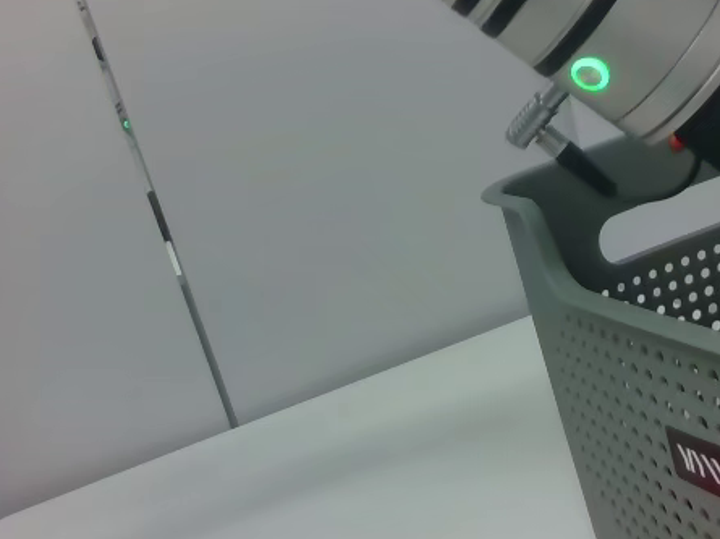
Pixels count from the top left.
Operator: For this image, determine the depth of the surface at <114, 352>.
Robot: About 85.0cm from the camera.
Operator: How far away from the viewer does the surface at <322, 140> sit?
Robot: It's about 85.6cm away.
Operator: how far is it the surface at <141, 512> to the surface at <326, 131>
Robot: approx 35.2cm
Operator: how far away is the surface at <246, 151> from the camera in this shot
Robot: Its depth is about 84.3cm.
Operator: What's the depth to the surface at <47, 7>?
Robot: The depth is 78.4cm.
Operator: Check if the surface at <326, 131> is closer to camera than the surface at <562, 272>. Reply YES or NO.
Robot: NO
Operator: How far into the scene is the surface at <141, 512>, counting from the camera?
Robot: 73.6cm from the camera.
Operator: Between the surface at <114, 352> and the surface at <47, 7>, what's the distance?
Robot: My estimate is 28.6cm.
